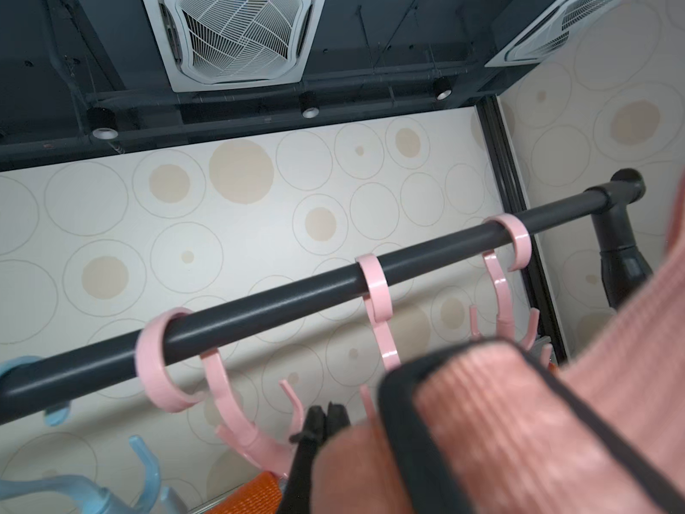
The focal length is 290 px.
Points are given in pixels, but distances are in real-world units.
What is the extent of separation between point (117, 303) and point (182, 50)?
1763 millimetres

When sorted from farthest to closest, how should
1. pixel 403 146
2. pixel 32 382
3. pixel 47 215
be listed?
pixel 403 146 → pixel 47 215 → pixel 32 382

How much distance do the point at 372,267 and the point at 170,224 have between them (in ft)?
1.31

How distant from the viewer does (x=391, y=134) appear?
0.58 meters

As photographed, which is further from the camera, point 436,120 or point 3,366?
point 436,120

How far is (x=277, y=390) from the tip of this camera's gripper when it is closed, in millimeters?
409

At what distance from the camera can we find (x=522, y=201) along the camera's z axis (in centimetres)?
63.6

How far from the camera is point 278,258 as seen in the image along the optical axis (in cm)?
47.8

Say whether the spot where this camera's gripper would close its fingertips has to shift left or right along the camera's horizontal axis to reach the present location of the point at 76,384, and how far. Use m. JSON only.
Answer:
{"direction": "left", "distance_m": 0.093}

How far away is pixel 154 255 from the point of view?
1.361 ft

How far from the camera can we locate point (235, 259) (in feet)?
1.49

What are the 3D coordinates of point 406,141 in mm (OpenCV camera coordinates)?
(127, -218, 586)

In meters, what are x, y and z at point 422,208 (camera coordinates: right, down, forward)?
(0.158, -0.090, 0.585)

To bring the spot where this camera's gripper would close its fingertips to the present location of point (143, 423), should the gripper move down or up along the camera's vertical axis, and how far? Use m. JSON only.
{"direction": "down", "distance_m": 0.172}

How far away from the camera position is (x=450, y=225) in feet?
1.99

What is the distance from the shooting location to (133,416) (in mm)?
389

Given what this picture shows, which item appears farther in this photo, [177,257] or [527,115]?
[527,115]

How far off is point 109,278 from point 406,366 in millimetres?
473

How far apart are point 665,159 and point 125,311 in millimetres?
801

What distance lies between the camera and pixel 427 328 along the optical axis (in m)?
0.57

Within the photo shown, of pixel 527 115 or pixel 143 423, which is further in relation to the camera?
pixel 527 115

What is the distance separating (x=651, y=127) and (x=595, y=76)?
0.11 metres

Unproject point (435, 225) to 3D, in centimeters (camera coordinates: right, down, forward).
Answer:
(18.6, -5.9, 59.3)

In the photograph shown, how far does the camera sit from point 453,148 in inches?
24.62

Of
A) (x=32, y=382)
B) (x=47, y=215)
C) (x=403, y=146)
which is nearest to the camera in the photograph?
(x=32, y=382)

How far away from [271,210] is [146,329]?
38.5 cm

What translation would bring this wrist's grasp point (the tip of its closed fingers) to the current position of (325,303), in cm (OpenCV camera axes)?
(-0.3, -2.8, 5.0)
